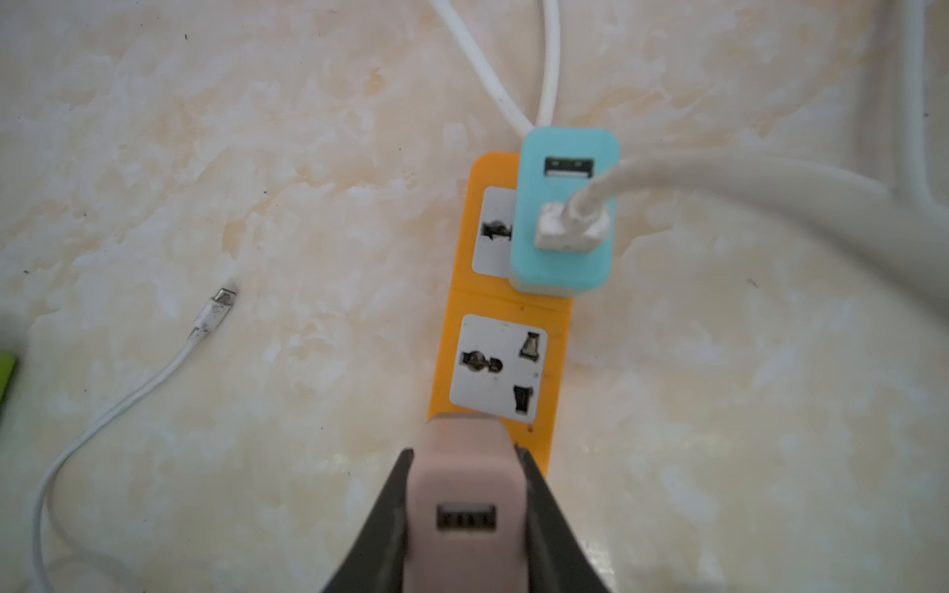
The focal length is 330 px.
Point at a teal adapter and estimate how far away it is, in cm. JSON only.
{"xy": [565, 155], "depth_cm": 9.8}
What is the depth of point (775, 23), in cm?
15.3
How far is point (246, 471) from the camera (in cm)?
17.8
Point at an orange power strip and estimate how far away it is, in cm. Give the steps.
Pixel: (482, 295)
Edge pixels: (447, 301), (570, 321)
Span in the image = √((570 - 447)² + (321 - 301)²) = 125 px
True span ≈ 4.6 cm
Depth = focal length · true span / span in the image = 330 · 4.6 / 125 = 12.1 cm
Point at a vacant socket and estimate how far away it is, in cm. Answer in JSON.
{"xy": [529, 353], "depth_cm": 12.1}
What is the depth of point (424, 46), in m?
0.178
